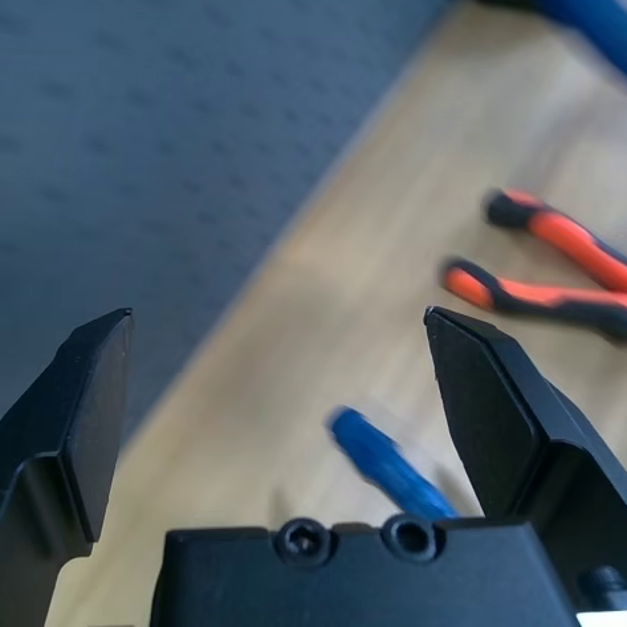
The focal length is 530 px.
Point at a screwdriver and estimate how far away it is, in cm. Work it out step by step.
Position in the image: (381, 460)
Edge pixels: (373, 484), (404, 456)
Span in pixels = sqrt((404 - 373)^2 + (484 - 456)^2) = 42 px
Real span ≈ 1.9 cm
Depth = focal length * real span / span in pixels = 530 * 1.9 / 42 = 24.0 cm
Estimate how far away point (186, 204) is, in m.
0.231
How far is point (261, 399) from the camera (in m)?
0.276
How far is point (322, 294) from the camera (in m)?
0.295
